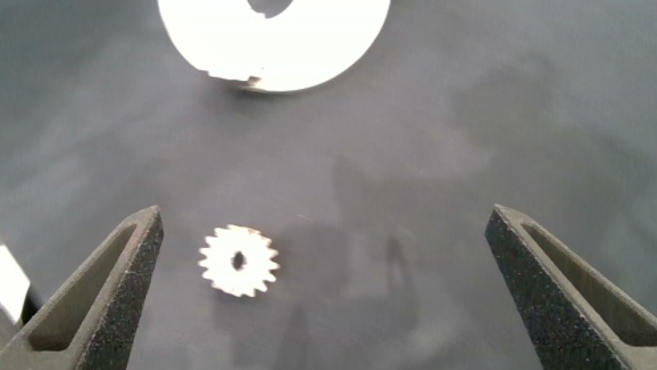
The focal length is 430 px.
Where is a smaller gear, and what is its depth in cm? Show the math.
Pixel: (240, 264)
Endpoints: (202, 248), (270, 271)
Size in the image = sqrt((270 - 202)^2 + (271 - 248)^2) = 72 px
Real size: about 4.3 cm
Distance from the camera = focal length * real size / size in the image = 430 * 4.3 / 72 = 25.7 cm
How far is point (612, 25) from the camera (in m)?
0.258
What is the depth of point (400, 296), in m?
0.274
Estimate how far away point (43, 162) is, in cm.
29.4
